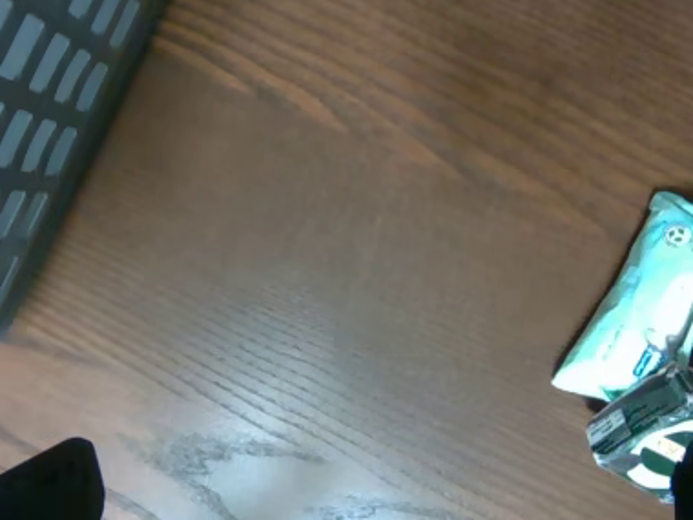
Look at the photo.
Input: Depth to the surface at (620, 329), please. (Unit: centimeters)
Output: 30.9 cm, roughly.
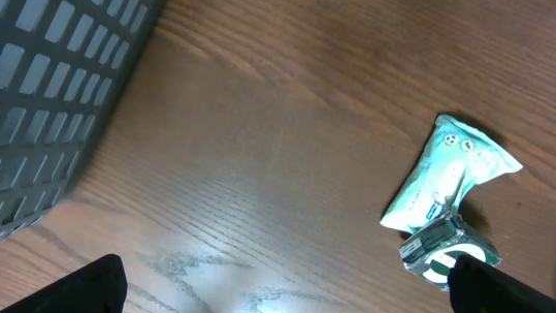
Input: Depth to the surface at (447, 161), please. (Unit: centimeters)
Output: 31.0 cm, roughly.
